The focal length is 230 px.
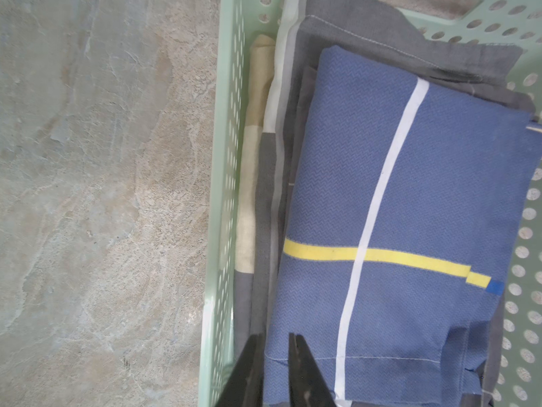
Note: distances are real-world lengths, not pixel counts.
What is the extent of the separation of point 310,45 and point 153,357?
267 mm

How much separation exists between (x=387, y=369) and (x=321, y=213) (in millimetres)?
122

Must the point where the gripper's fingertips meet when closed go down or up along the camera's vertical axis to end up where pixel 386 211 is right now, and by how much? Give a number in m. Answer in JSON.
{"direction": "up", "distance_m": 0.047}

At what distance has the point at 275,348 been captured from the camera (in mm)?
143

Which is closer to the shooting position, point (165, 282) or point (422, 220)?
point (422, 220)

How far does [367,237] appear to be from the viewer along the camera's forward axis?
0.142m

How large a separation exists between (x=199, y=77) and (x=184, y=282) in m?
0.165

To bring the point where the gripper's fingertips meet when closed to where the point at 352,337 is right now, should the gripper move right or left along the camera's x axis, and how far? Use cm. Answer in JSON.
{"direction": "right", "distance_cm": 5.2}

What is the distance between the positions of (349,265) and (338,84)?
0.100 m

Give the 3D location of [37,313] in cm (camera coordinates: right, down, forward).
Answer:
(-19.6, 8.6, 19.7)

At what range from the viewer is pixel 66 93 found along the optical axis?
18.7 centimetres

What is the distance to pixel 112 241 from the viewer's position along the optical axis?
0.198 m

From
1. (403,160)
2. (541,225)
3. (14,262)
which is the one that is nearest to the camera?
(403,160)

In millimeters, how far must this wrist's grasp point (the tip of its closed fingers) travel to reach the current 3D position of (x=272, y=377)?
74

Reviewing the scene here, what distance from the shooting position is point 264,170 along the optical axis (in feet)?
0.553

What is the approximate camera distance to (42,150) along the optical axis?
0.619 feet

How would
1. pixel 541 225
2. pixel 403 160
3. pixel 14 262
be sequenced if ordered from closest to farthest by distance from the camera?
pixel 403 160 → pixel 541 225 → pixel 14 262

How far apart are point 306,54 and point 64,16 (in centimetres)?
18.8

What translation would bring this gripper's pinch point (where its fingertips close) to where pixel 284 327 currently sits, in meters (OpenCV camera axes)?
(0.004, 0.020, 0.046)

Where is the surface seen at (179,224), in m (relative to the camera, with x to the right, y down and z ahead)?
(-0.079, 0.017, 0.201)

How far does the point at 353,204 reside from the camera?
0.443 ft

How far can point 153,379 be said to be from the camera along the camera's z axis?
208mm

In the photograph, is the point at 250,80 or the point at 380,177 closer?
the point at 380,177

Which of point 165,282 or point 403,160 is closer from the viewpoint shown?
point 403,160

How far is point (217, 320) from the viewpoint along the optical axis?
0.145 metres

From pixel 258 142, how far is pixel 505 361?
252 millimetres

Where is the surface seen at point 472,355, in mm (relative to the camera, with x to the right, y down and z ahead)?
(152, 107, 162)
